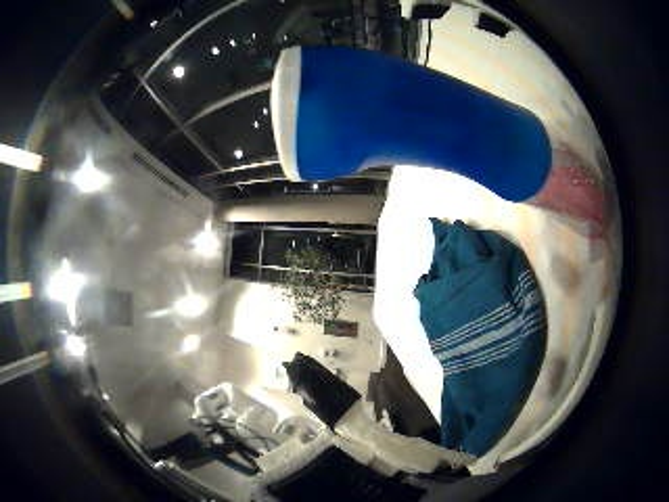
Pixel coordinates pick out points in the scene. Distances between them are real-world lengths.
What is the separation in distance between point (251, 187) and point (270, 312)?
9.674 ft

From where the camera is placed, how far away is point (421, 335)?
39.4cm

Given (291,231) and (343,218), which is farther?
(291,231)

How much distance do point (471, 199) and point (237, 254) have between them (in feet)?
15.18

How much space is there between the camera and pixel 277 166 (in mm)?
2817

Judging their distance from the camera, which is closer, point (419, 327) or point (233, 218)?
point (419, 327)

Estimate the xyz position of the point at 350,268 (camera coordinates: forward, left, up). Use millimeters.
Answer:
(3580, -388, -484)

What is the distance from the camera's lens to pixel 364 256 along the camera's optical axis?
3.63 m

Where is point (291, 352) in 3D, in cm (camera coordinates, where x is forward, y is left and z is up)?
(297.6, 89.1, -225.9)

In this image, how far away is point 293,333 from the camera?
311.3cm

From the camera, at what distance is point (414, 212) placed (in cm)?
56.4

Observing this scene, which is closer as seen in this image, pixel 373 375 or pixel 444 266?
pixel 444 266

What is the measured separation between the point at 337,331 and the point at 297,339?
87.8 centimetres

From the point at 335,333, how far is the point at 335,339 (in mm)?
139

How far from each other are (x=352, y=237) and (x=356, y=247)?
27.5cm

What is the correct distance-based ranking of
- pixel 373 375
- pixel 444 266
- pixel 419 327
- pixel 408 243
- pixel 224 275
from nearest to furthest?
pixel 444 266 → pixel 419 327 → pixel 408 243 → pixel 373 375 → pixel 224 275

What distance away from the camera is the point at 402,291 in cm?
64.5

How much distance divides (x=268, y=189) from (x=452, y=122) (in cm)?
403.2

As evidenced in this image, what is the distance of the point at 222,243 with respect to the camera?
3659 millimetres

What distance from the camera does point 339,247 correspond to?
146.83 inches

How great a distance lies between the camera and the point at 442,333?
0.22 metres

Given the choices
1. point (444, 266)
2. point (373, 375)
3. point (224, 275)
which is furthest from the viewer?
point (224, 275)

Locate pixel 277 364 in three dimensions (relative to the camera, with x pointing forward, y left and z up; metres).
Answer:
(2.886, 1.236, -2.593)
